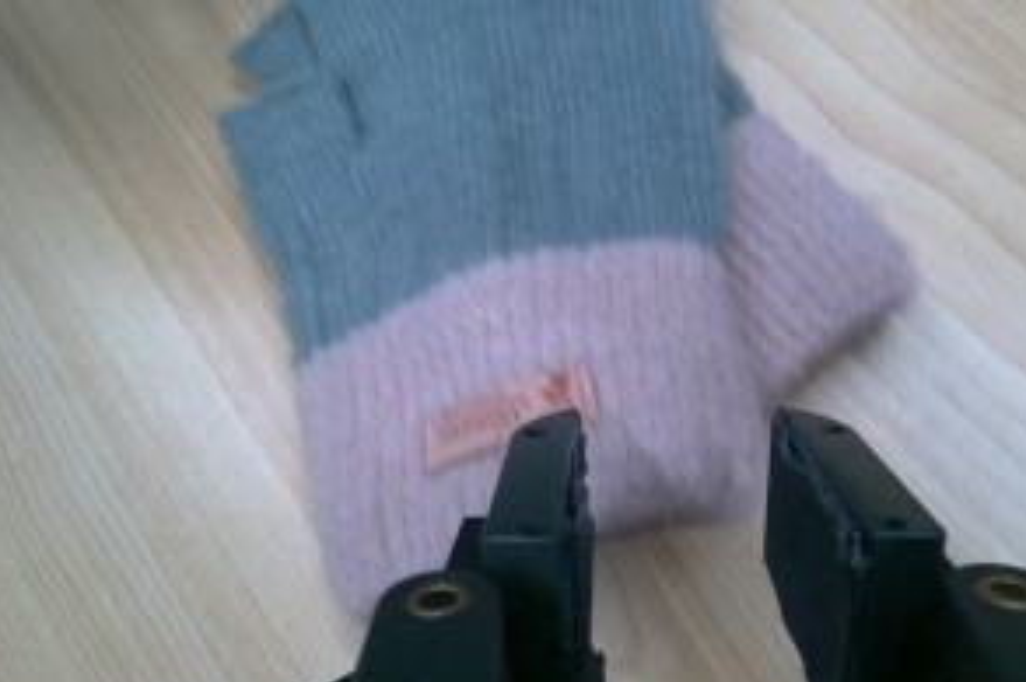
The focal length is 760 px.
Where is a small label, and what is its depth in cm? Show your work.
Position in the image: (470, 428)
Edges: (430, 441), (593, 389)
Size in pixels = √((593 − 430)² + (441 − 389)²) = 171 px
True size ≈ 3.2 cm
Distance from the camera = focal length × true size / size in pixels = 760 × 3.2 / 171 = 14.2 cm
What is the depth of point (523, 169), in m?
0.16
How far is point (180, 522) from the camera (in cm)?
16.2
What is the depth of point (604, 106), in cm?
16.1
